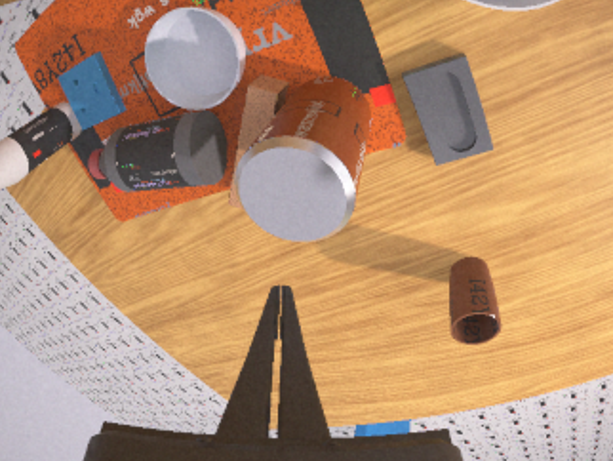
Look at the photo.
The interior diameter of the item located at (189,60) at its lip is 3 inches.
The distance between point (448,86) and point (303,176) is 6 inches.
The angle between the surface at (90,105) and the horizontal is 0 degrees.
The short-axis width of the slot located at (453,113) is 1 inch.
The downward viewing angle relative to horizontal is 50 degrees.
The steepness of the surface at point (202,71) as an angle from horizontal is 0 degrees.
